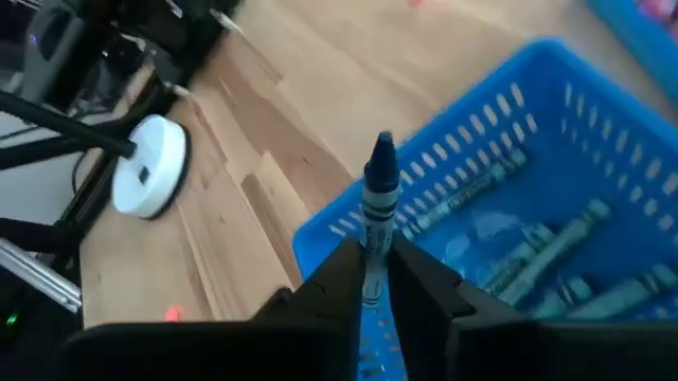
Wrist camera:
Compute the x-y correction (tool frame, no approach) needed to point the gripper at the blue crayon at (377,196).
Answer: Left 0.3 cm, then up 2.5 cm
